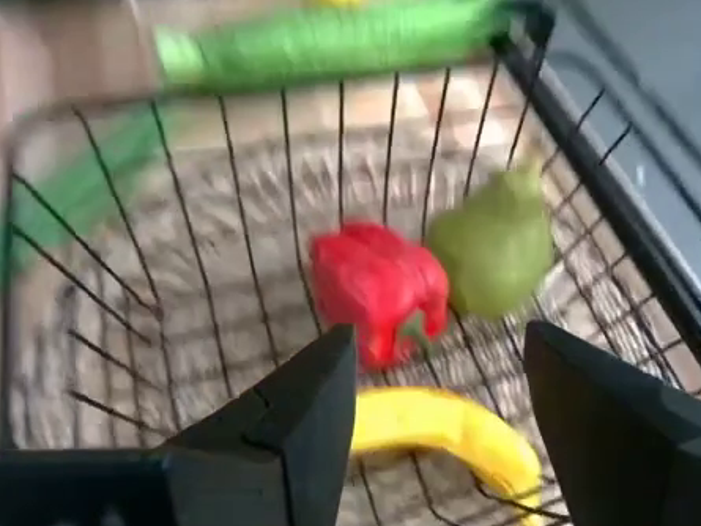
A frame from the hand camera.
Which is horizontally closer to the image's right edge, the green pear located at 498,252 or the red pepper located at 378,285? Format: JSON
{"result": "the green pear"}
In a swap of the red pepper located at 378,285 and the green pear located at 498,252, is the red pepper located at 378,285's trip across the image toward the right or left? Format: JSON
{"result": "right"}
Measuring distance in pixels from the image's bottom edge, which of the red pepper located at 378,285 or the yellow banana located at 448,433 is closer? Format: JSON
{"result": "the yellow banana"}
